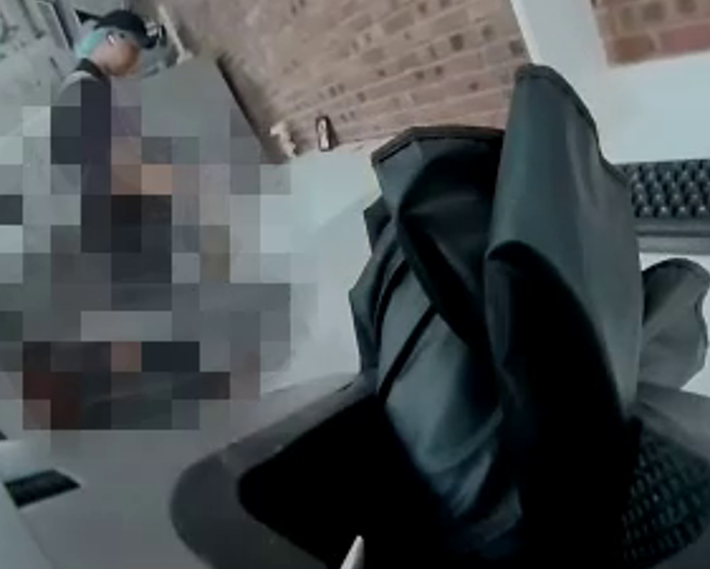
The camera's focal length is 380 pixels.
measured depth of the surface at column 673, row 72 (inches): 16.4
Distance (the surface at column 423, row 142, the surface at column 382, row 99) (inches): 50.1
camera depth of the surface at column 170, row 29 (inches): 94.7
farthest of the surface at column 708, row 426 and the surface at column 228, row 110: surface at column 228, row 110
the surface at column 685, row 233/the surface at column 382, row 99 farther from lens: surface at column 382, row 99
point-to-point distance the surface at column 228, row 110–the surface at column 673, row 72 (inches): 89.0
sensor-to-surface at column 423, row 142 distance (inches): 3.6
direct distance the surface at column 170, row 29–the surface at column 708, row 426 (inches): 129.3
